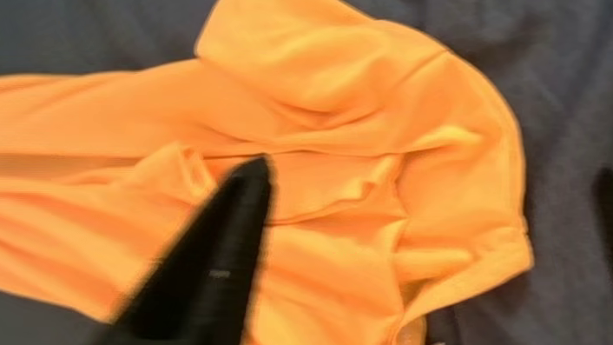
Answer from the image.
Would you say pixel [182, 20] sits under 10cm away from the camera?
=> No.
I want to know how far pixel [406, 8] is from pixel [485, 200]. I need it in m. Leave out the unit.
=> 0.110
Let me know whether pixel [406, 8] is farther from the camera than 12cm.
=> Yes.
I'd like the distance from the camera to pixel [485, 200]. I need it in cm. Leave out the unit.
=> 25.1
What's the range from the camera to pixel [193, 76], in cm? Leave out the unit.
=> 31.7
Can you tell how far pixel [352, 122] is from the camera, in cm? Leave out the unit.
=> 28.7
